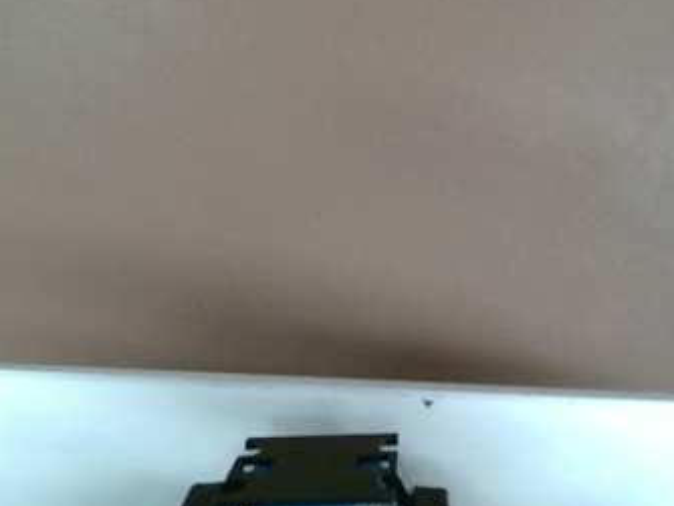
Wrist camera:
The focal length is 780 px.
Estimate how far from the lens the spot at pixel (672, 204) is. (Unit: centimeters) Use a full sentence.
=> By my estimate, the spot at pixel (672, 204) is 37.8 centimeters from the camera.
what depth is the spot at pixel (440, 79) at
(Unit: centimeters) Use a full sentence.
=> The spot at pixel (440, 79) lies at roughly 40.4 centimeters from the camera.
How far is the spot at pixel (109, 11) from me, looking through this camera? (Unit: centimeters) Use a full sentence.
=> The camera is separated from the spot at pixel (109, 11) by 44.8 centimeters.
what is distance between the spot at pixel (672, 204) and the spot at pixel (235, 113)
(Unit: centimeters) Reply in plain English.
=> Straight-line distance, the spot at pixel (672, 204) to the spot at pixel (235, 113): 23.5 centimeters.
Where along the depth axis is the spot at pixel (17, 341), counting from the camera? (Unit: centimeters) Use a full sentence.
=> The spot at pixel (17, 341) appears at a camera distance of 47.1 centimeters.
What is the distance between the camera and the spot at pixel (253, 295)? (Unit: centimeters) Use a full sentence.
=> The distance between the lens and the spot at pixel (253, 295) is 43.4 centimeters.
